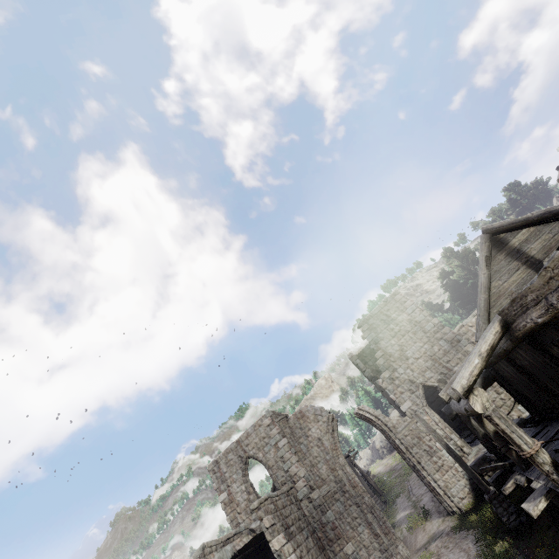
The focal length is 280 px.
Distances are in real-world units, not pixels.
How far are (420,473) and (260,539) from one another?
31.8ft

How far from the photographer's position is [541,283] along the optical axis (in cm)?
562

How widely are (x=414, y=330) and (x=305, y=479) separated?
11984 millimetres

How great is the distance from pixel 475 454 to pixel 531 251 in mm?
11094

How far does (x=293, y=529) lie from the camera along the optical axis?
47.0 feet

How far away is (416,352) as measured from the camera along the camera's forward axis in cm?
1884

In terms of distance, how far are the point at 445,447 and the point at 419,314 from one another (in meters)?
9.48

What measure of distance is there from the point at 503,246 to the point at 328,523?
17.4 metres

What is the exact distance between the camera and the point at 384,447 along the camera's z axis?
56688mm

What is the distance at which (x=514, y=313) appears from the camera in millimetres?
7059

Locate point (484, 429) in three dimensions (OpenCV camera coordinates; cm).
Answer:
(636, 465, 868)

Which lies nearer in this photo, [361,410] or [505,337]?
[505,337]

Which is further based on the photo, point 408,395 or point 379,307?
point 379,307

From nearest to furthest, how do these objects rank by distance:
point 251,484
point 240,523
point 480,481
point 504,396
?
point 480,481
point 504,396
point 240,523
point 251,484

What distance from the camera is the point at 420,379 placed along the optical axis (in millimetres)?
18000

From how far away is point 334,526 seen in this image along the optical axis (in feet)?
51.7

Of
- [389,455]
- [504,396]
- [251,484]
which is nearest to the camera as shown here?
[504,396]

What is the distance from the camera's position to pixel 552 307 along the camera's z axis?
569 centimetres

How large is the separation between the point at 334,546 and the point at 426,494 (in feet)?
28.2

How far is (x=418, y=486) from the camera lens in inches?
890

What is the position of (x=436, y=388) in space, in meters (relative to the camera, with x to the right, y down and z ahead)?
(9.84, 6.83, 17.55)

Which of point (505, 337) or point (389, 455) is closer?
point (505, 337)

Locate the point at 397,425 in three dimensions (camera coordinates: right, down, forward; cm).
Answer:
(732, 905, 1730)
